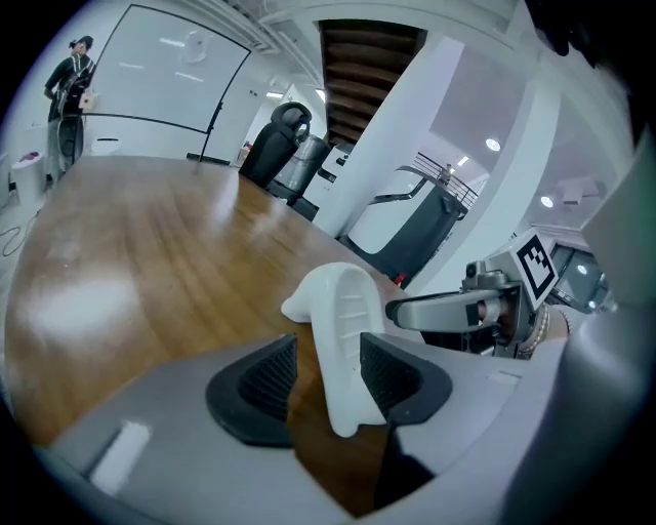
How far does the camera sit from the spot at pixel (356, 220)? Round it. about 156 centimetres
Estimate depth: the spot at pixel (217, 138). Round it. about 202 centimetres
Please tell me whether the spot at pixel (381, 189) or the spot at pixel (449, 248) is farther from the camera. the spot at pixel (381, 189)
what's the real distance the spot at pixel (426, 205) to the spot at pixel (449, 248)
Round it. about 45 centimetres
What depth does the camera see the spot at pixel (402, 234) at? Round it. about 115 centimetres
